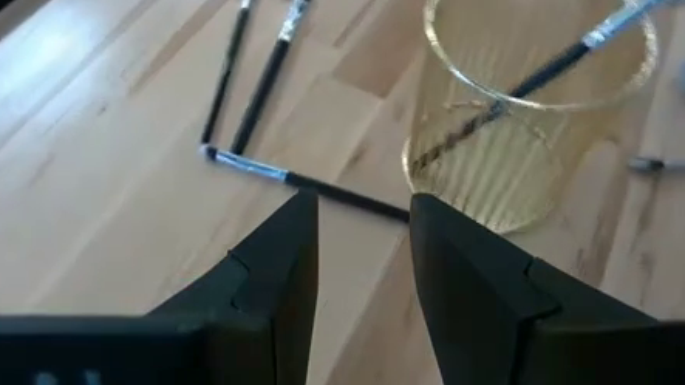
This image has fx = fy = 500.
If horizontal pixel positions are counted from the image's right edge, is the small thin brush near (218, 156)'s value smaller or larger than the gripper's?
larger
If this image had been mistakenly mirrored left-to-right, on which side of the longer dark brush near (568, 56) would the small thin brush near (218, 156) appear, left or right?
right
